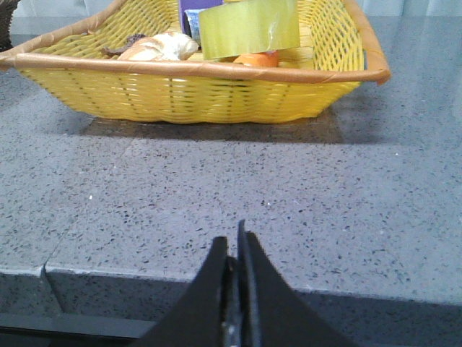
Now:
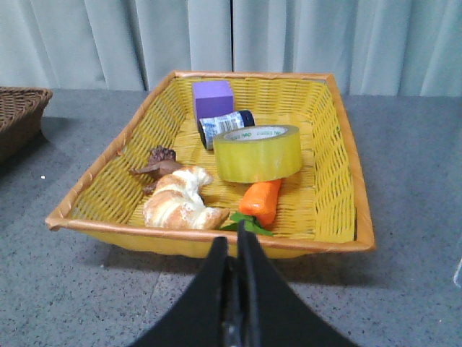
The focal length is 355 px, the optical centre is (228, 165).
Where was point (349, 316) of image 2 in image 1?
[357, 166]
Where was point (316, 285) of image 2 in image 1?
[317, 144]
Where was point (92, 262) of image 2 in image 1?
[53, 131]
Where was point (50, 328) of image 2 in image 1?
out of view
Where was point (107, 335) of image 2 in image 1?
[63, 186]
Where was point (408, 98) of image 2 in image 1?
[413, 17]
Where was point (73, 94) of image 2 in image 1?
[50, 20]
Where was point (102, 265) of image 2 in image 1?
[65, 134]
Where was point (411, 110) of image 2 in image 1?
[417, 24]
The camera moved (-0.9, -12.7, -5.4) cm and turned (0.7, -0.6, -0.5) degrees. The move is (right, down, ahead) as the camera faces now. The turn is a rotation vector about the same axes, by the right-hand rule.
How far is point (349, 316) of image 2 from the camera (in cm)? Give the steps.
Same point in image 1: (357, 166)
Lens distortion: small
Corrected for the turn = (357, 166) rotated by (-0.7, 0.6, 0.5) degrees = (361, 171)
Disparity in y = 171 - 316 = -145 px
Pixels from centre = 171 - 165 = 6 px
Depth = (focal length × move down - pixels from centre × move ahead) / disparity = (355 × (-12.7) - 6 × (-5.4)) / (-145) = (-4508.5 - (-32.4)) / (-145) = -4476.1 / (-145) = 30.9 cm
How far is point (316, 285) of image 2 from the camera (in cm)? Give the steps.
Same point in image 1: (317, 144)
Lens distortion: small
Corrected for the turn = (317, 144) rotated by (-0.7, 0.6, 0.5) degrees = (321, 149)
Disparity in y = 149 - 285 = -136 px
Pixels from centre = 149 - 165 = -16 px
Depth = (focal length × move down - pixels from centre × move ahead) / disparity = (355 × (-12.7) - (-16) × (-5.4)) / (-136) = (-4508.5 - 86.4) / (-136) = -4594.9 / (-136) = 33.8 cm
